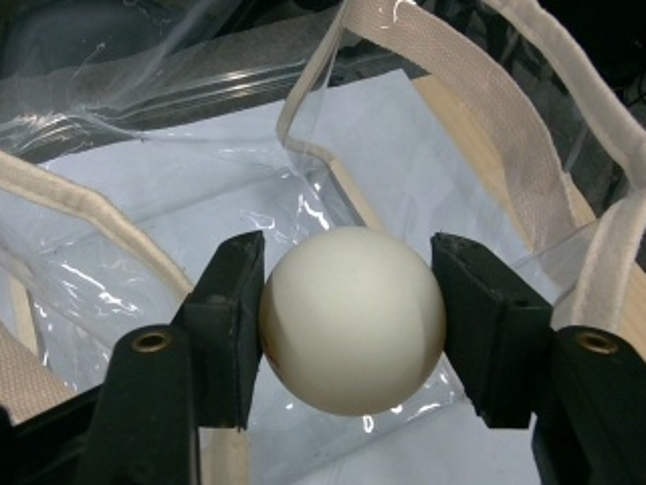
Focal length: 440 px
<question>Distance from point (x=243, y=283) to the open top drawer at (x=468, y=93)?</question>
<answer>Not found.</answer>
<question>Point to the white ball, then give the depth in centimeters.</question>
<answer>(x=350, y=320), 8.3 centimeters</answer>
